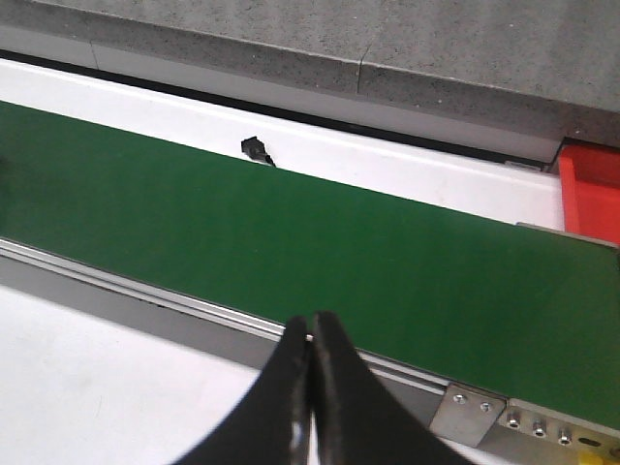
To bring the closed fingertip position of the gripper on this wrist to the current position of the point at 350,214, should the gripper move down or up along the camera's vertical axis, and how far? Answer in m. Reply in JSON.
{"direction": "up", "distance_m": 0.037}

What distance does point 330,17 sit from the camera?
580 millimetres

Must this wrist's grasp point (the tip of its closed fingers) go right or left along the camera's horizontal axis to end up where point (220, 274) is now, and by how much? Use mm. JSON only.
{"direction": "left", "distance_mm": 64}

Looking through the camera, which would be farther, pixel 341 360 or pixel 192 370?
pixel 192 370

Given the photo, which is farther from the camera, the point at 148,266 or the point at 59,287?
the point at 59,287

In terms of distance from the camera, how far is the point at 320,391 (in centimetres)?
8.6

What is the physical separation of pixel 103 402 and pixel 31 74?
51.1 cm

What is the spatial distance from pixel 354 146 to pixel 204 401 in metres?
0.33

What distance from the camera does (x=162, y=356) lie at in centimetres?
36.5

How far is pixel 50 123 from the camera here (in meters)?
0.46

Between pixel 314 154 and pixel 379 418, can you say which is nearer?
pixel 379 418

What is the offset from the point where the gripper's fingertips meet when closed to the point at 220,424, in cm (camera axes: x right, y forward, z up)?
(-1.6, -4.6, 0.2)

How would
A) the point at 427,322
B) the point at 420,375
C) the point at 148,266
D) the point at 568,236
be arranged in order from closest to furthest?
the point at 420,375 < the point at 427,322 < the point at 148,266 < the point at 568,236

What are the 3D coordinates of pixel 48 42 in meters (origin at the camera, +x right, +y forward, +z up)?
(-0.345, 0.644, 0.240)

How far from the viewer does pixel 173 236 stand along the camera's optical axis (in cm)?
35.7

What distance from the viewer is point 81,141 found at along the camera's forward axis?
440 millimetres

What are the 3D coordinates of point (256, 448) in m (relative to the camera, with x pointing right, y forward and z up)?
(-0.007, 0.064, -0.030)

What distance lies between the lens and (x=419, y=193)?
507 millimetres

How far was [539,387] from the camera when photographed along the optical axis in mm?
283

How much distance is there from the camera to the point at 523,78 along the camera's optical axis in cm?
49.1

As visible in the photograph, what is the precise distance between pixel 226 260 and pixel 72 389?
0.475 feet

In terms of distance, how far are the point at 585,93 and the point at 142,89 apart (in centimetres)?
52.0

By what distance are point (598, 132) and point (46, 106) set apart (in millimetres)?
629

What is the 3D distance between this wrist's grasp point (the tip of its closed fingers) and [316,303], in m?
0.20

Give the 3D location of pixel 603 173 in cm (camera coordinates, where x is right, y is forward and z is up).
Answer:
(31.3, 50.9, 5.0)

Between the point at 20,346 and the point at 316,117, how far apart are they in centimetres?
38.9

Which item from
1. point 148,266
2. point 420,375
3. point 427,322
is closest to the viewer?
point 420,375
